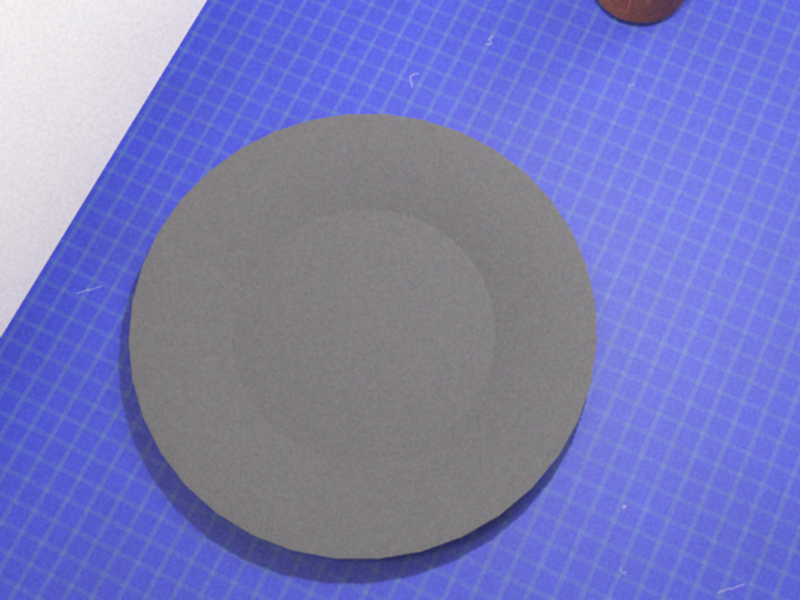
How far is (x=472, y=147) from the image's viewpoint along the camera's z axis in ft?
2.082

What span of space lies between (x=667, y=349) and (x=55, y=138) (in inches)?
12.65

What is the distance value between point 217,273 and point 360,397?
0.324ft

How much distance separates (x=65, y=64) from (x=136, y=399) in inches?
6.61

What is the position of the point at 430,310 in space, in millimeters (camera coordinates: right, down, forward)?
(16, 5, 619)

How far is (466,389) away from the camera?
60.4 centimetres

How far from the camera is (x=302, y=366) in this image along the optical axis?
2.004ft

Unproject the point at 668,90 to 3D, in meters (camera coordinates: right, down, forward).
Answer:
(0.146, -0.114, 0.661)

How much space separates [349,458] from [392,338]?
0.065 metres

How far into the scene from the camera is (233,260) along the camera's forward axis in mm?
627

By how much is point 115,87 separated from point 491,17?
0.211m

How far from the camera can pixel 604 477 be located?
592 mm

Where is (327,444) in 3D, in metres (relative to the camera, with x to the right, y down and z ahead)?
(-0.036, 0.071, 0.597)

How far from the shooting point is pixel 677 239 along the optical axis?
632 millimetres

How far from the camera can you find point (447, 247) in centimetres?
63.0

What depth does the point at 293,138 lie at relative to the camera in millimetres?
640

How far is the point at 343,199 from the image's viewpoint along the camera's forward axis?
639mm

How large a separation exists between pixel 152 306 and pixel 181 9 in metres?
0.170
